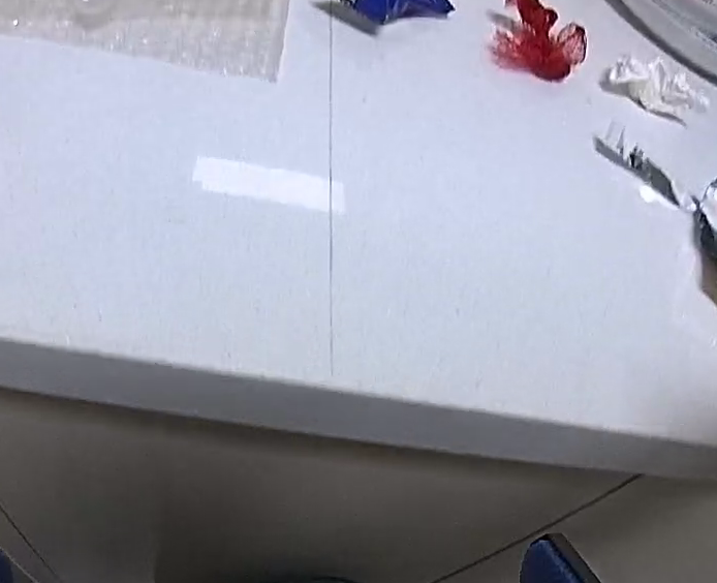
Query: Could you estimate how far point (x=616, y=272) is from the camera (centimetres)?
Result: 29.0 centimeters
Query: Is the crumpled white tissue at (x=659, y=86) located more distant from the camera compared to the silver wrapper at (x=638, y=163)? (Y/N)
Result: Y
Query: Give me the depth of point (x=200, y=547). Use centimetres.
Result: 46.4 centimeters
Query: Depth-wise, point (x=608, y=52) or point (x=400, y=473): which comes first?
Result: point (x=400, y=473)
